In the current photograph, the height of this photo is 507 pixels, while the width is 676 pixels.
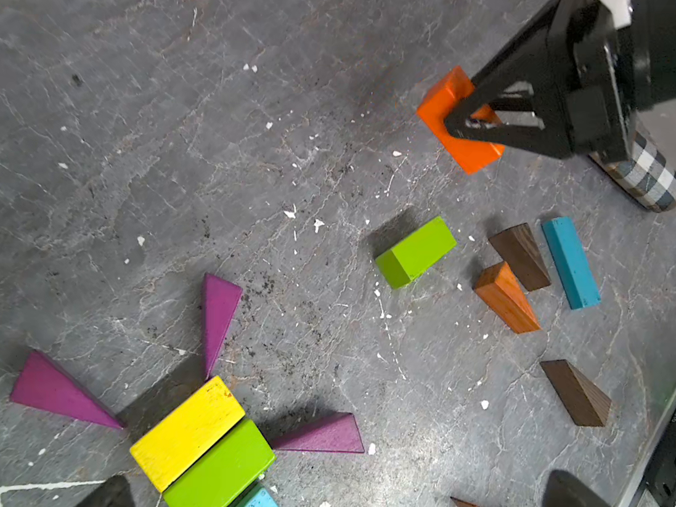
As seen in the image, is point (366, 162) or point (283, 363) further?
point (366, 162)

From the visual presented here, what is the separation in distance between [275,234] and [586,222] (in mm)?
361

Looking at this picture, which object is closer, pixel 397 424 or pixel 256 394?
pixel 256 394

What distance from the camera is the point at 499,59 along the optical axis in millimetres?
276

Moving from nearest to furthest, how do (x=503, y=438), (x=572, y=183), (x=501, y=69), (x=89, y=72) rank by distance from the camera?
(x=501, y=69) < (x=89, y=72) < (x=503, y=438) < (x=572, y=183)

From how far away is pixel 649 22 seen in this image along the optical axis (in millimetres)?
198

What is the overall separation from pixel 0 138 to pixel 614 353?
55.5 centimetres

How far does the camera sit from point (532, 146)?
0.818 ft

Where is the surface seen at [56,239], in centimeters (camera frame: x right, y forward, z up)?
(-18.1, 26.5, 0.8)

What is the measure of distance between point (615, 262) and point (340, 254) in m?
0.336

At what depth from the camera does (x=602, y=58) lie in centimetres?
19.4

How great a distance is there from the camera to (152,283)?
10.99 inches

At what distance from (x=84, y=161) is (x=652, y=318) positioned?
57.0 cm

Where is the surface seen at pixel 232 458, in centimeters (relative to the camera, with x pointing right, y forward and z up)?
(-6.3, 23.9, -11.4)

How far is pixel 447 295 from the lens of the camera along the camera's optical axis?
0.367 meters

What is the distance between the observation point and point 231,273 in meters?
0.301

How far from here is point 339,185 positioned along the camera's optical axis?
0.357 meters

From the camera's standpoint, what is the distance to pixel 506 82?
9.33 inches

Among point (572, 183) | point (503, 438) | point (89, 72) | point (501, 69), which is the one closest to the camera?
point (501, 69)

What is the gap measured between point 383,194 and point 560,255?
198mm

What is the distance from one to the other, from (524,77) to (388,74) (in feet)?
0.687

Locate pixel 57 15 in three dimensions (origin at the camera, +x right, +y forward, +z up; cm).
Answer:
(-20.7, 30.9, 16.3)

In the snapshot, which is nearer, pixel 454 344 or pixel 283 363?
pixel 283 363
